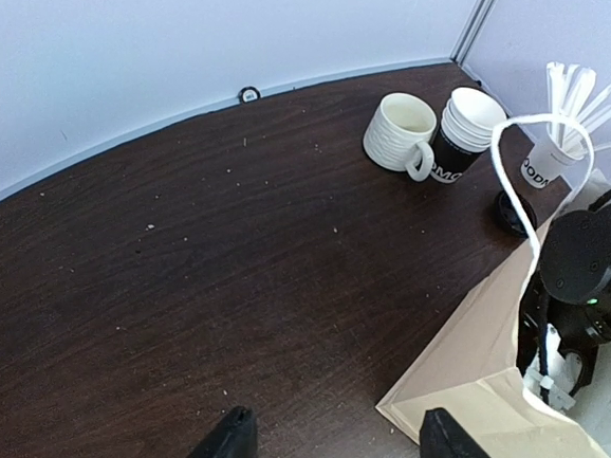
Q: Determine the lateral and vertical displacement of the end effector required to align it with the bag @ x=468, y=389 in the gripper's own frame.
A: right 0.085 m, then down 0.087 m
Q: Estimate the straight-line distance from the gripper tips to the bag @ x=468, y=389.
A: 0.151 m
